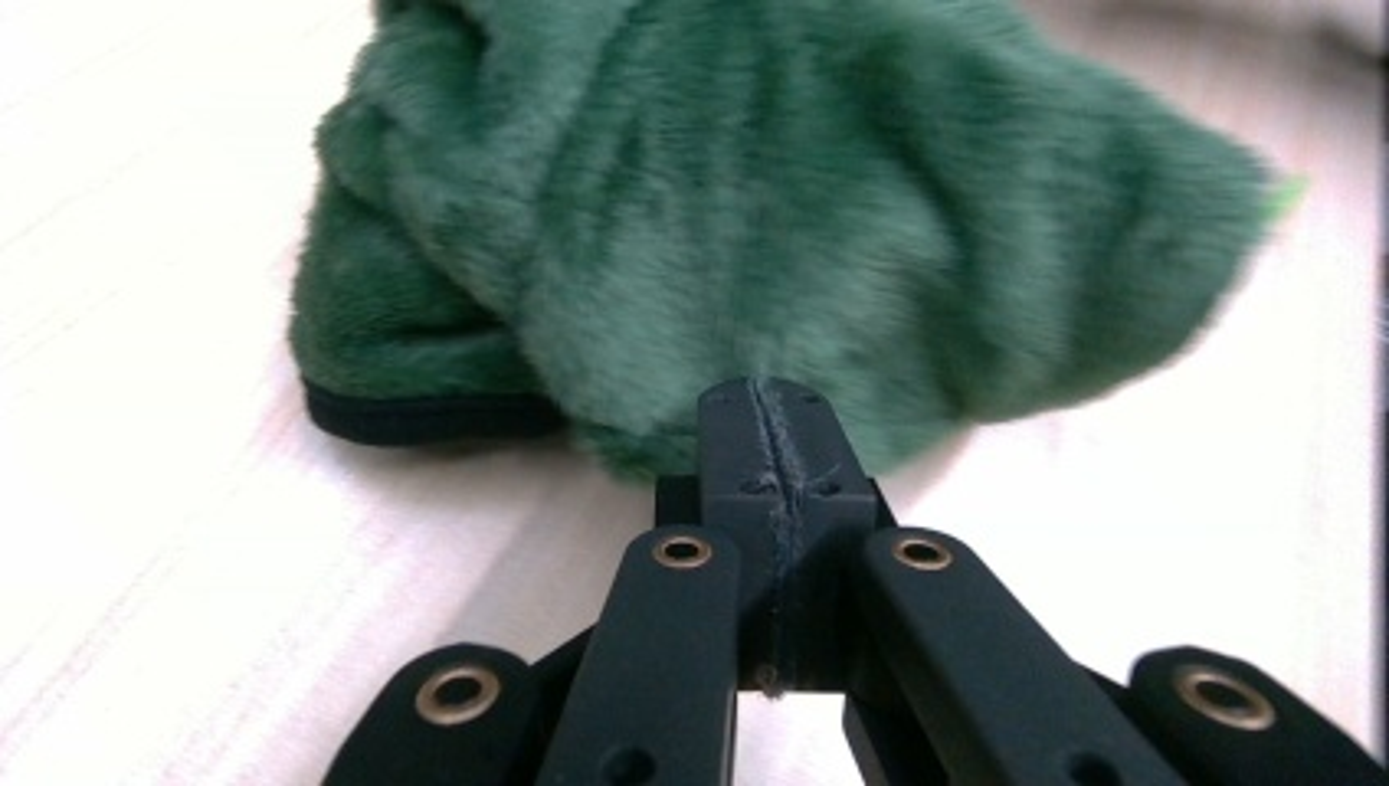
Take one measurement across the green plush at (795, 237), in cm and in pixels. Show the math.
True size ≈ 14.9 cm
Endpoints: (309, 237), (1256, 237)
Size in the image = 1256 - 309 = 947 px
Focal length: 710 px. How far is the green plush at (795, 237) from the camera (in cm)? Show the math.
Distance from the camera = focal length × true size / size in the image = 710 × 14.9 / 947 = 11.2 cm
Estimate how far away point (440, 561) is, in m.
0.13
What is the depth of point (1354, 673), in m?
0.15
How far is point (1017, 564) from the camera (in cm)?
14.8
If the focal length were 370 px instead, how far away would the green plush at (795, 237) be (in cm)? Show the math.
Distance from the camera = focal length × true size / size in the image = 370 × 14.9 / 947 = 5.8 cm
